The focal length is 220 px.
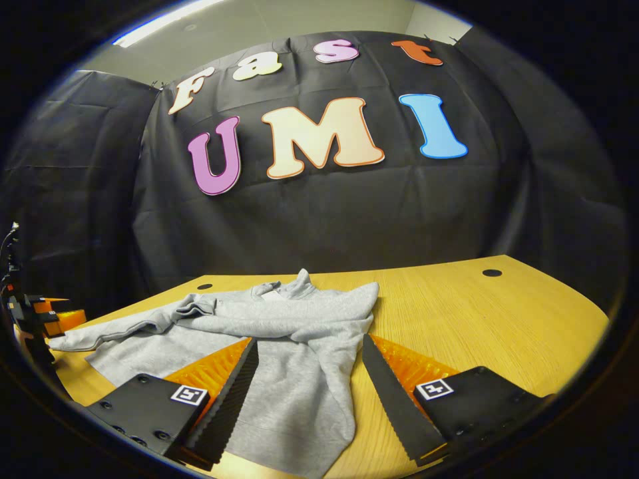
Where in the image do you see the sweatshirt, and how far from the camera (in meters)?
(282, 326), 0.281 meters

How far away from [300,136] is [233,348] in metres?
0.668

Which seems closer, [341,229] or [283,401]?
[283,401]

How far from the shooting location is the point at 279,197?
662 mm

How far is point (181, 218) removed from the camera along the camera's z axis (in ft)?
2.567

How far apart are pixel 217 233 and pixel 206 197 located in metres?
0.168

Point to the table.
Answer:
[482,332]

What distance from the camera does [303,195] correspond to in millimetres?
643

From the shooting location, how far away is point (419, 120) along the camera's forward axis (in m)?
0.517

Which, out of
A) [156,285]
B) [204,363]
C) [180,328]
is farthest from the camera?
[156,285]

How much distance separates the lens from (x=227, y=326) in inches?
11.90

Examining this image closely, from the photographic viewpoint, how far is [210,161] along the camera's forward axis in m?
0.700

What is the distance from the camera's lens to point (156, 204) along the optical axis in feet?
2.662

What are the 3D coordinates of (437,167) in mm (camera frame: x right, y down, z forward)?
(354, -246, 534)

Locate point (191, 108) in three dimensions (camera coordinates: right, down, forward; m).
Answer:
(-0.589, -0.714, 0.675)

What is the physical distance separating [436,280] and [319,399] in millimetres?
415

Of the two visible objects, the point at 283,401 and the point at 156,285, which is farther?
the point at 156,285

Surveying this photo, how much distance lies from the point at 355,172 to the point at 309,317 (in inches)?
18.24

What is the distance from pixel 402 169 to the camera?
1.845ft
